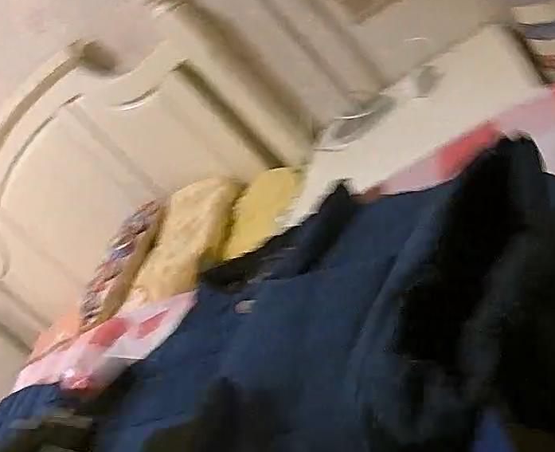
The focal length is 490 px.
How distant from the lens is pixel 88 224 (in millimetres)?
1549

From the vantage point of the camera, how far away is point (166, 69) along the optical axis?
1.145 meters

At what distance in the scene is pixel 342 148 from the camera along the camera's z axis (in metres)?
1.016

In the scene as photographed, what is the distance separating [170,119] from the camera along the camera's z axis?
1241 mm

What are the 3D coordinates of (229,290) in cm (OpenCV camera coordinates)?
(-4.5, 6.0, 45.7)

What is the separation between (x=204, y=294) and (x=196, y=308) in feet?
0.054

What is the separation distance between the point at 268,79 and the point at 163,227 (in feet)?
1.472

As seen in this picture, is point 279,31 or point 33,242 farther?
point 33,242

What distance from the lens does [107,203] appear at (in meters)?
1.472

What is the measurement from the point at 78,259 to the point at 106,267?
57.7cm

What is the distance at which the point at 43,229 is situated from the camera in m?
1.617

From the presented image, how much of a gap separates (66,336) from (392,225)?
145.5 cm

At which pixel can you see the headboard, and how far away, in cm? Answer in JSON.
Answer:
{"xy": [85, 155], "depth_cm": 137.3}

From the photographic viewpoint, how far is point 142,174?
137.4 cm

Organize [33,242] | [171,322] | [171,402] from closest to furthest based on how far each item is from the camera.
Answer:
[171,402]
[171,322]
[33,242]

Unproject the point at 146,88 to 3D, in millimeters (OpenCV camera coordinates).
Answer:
(-339, -348, 1191)

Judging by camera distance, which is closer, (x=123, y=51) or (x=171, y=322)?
(x=171, y=322)

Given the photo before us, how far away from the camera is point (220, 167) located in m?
1.297
